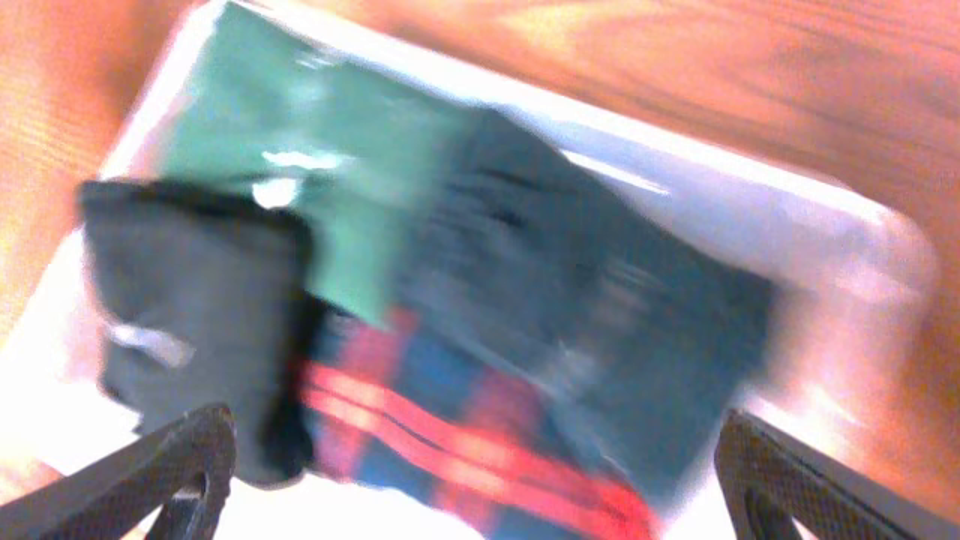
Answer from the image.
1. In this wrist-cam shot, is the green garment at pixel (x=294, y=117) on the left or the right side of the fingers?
left
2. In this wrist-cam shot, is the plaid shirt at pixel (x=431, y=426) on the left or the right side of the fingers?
left
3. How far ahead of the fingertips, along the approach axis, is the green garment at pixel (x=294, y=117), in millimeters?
186
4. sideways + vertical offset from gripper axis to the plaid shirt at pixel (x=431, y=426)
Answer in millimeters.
left by 24 and down by 107
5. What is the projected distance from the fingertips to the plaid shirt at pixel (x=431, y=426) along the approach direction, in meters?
0.122
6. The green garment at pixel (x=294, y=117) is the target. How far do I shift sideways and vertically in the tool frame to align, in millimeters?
left by 94 and up by 38
